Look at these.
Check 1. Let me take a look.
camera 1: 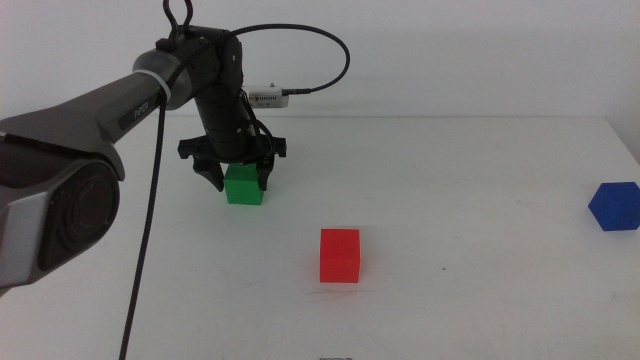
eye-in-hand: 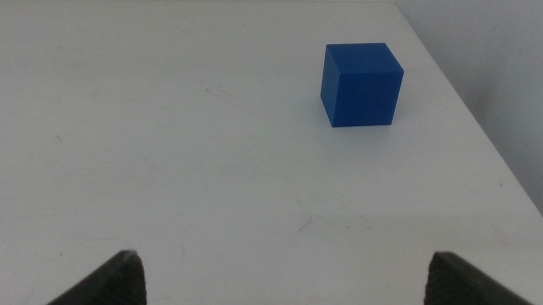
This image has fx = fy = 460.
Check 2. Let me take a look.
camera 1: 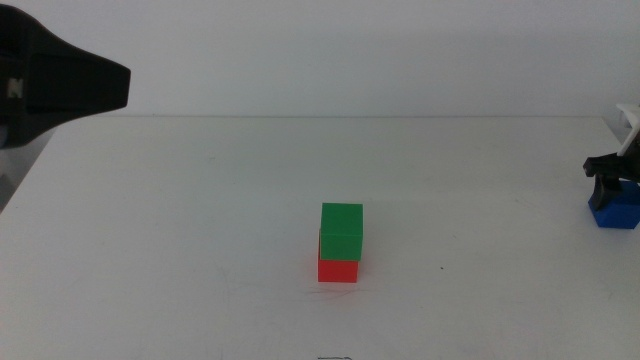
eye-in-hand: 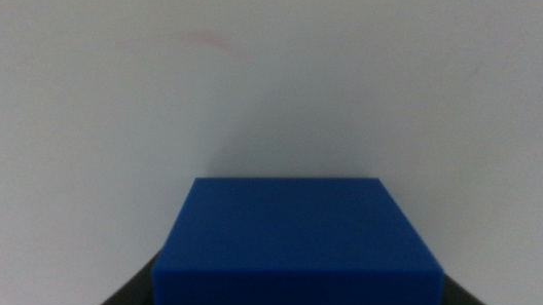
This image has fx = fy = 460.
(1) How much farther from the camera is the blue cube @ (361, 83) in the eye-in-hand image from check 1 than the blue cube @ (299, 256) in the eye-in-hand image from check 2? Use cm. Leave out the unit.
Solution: 27.2
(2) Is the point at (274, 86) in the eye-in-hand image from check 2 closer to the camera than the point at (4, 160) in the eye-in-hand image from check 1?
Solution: Yes
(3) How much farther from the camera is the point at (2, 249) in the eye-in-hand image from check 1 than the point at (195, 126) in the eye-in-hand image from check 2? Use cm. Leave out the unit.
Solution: 15.1
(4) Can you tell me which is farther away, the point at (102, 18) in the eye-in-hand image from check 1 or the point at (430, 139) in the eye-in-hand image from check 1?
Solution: point at (102, 18) in the eye-in-hand image from check 1
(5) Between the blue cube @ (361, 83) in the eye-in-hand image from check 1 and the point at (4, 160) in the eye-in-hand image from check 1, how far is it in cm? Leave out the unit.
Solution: 27.2
